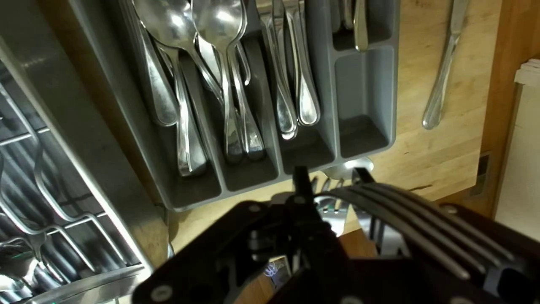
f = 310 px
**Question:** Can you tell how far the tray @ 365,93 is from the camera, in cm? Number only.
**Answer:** 35.0

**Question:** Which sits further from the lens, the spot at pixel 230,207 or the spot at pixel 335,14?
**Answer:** spot at pixel 230,207

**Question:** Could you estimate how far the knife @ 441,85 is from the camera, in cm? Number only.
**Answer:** 37.3

